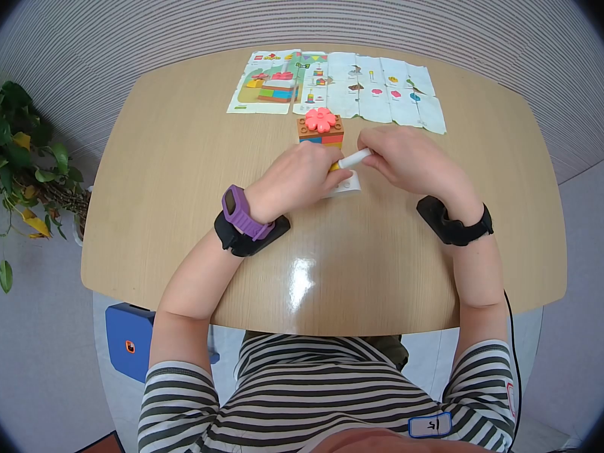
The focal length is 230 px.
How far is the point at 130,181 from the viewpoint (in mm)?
365

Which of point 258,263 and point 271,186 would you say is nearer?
point 271,186

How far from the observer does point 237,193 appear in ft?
0.749

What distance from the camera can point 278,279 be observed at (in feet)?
1.055

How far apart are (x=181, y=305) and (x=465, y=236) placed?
0.339 m

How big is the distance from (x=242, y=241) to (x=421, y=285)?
26.3 cm

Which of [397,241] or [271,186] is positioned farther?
[397,241]

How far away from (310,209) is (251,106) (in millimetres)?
229

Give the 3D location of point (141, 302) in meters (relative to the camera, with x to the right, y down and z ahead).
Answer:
(-0.288, 0.138, 0.328)

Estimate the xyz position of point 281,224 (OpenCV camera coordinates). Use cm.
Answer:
(-2.5, -0.2, 28.9)

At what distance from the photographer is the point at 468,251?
21.7 cm

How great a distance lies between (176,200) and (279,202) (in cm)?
22.9

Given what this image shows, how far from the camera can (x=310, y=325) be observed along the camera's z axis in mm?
307

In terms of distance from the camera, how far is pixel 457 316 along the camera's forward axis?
0.292 meters

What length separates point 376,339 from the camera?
38.2 centimetres

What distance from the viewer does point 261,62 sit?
41.0 cm

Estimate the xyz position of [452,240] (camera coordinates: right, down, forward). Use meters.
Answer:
(0.177, 0.016, 0.231)

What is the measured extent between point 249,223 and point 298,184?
0.062 meters

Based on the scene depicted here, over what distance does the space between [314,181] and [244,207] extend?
76 mm

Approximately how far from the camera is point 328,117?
0.939 feet
